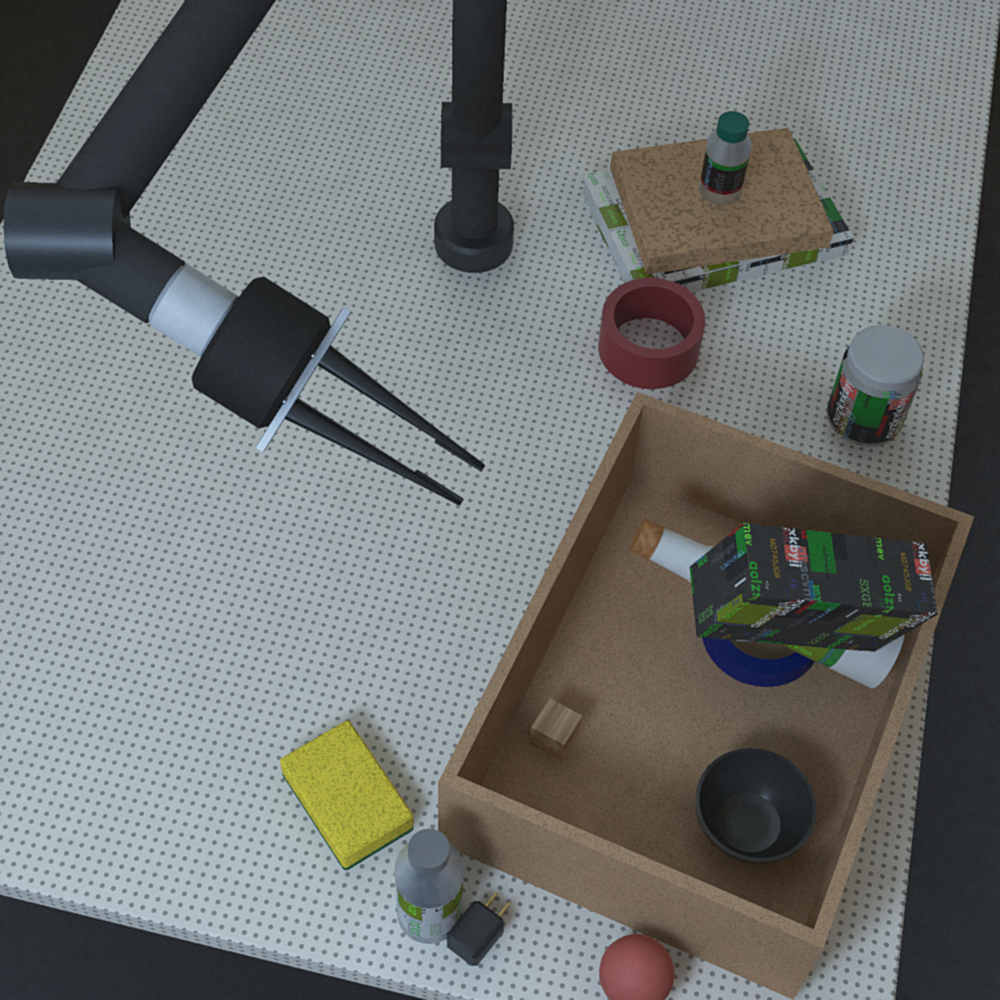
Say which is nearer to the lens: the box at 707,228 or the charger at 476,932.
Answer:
The charger
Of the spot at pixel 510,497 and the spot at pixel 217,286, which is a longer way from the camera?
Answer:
The spot at pixel 510,497
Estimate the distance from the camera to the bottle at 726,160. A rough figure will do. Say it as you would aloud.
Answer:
One hundred sixty-two centimetres
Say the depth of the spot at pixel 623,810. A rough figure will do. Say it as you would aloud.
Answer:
One hundred thirty-seven centimetres
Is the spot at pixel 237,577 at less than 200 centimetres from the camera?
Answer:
Yes
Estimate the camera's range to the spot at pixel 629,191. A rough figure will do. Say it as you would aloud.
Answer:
One hundred sixty-eight centimetres
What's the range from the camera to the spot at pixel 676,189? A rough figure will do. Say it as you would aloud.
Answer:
One hundred sixty-eight centimetres
